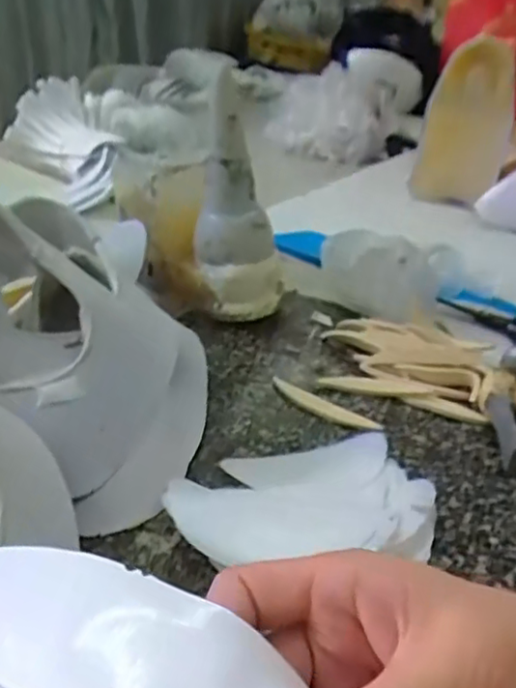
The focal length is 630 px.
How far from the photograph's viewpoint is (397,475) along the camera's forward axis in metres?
0.405

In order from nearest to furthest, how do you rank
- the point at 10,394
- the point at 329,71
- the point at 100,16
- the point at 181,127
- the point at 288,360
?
1. the point at 10,394
2. the point at 288,360
3. the point at 181,127
4. the point at 329,71
5. the point at 100,16

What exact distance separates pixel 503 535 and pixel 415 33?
112.8 cm

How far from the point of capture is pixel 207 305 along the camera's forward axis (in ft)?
1.813

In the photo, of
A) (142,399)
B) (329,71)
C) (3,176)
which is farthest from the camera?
(329,71)

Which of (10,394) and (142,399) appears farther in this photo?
(142,399)

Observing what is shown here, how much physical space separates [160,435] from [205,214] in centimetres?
22.1

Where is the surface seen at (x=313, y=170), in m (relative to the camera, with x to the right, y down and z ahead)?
(0.104, -0.324, 1.200)

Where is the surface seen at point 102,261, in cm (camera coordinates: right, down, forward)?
(-10.3, -5.5, 42.1)

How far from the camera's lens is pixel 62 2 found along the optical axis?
2351 mm

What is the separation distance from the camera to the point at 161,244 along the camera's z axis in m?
0.588

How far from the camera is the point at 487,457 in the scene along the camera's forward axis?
43.7 cm

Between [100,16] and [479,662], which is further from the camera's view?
[100,16]

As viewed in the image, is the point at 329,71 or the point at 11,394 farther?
the point at 329,71

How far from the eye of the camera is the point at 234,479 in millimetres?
396

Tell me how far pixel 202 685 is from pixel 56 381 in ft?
0.765

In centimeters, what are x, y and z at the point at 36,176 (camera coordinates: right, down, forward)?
(-31.6, -23.8, 90.8)

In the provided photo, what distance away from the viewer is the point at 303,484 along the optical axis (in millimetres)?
391

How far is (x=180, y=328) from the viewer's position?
1.504 feet

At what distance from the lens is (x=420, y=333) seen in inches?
20.36

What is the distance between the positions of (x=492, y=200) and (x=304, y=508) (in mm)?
591

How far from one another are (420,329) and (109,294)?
257 mm

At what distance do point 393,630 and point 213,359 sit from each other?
1.142ft
